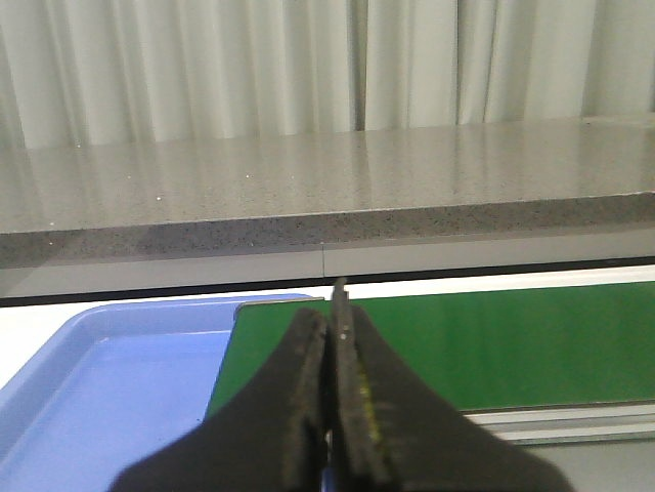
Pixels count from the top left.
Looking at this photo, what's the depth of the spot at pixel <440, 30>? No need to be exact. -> Approx. 42 inches
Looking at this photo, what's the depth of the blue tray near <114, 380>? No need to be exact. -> Approx. 18 inches
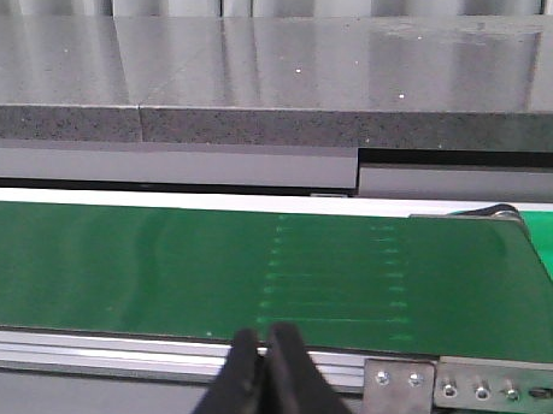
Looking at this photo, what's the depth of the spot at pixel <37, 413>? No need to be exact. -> Approx. 14 inches
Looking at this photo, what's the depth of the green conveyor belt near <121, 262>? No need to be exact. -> Approx. 15 inches
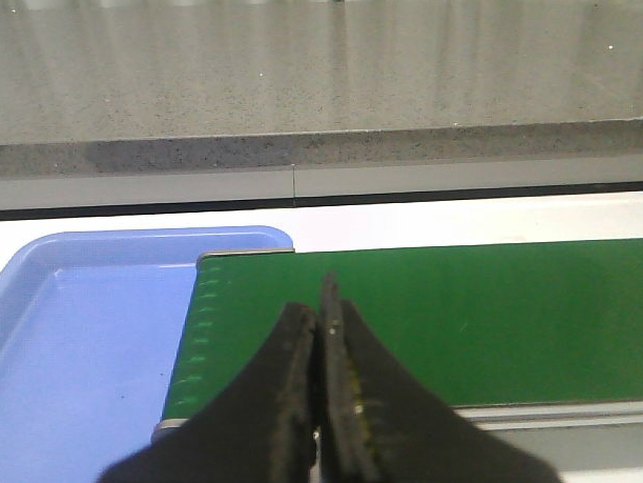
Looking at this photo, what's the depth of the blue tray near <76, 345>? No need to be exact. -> Approx. 17 inches
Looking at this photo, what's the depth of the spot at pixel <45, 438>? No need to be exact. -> Approx. 14 inches
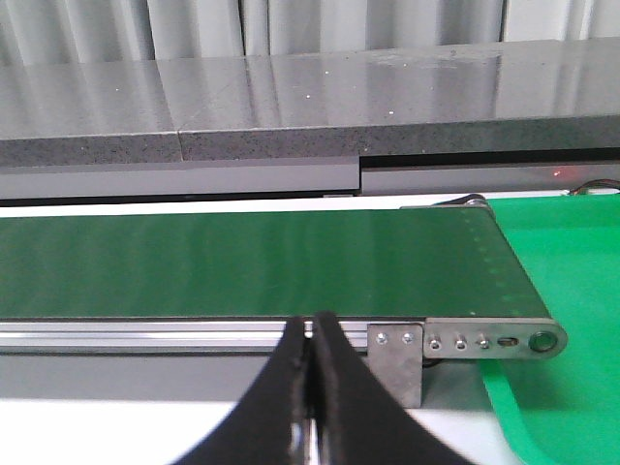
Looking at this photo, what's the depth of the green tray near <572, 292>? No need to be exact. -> Approx. 16 inches
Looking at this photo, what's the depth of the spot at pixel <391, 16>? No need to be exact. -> Approx. 43 inches
